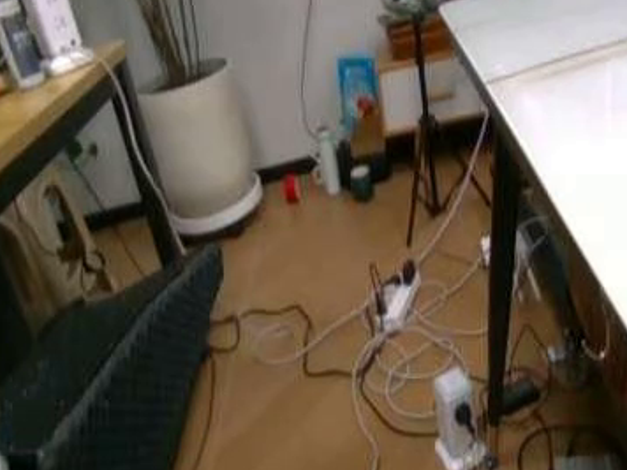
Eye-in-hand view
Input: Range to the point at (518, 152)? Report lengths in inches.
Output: Depth: 18.3 inches.
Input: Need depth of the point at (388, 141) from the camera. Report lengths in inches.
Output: It's about 96.0 inches away.
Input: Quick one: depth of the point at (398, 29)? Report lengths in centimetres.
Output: It's 227.8 centimetres away.
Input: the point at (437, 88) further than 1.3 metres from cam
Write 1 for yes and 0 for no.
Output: 1
